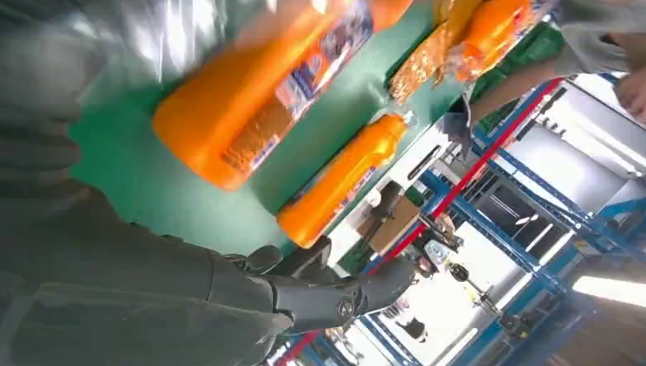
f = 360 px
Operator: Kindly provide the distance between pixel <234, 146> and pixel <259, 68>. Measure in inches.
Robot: The distance is about 2.3 in.
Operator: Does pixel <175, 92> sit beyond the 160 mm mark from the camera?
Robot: yep
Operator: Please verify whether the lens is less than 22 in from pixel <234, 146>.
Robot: yep
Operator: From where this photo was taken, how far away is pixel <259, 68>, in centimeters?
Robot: About 24.7 cm from the camera.
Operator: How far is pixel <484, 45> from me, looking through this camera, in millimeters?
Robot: Somewhere near 569 mm.
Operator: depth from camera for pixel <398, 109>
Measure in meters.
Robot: It's roughly 0.615 m from the lens.
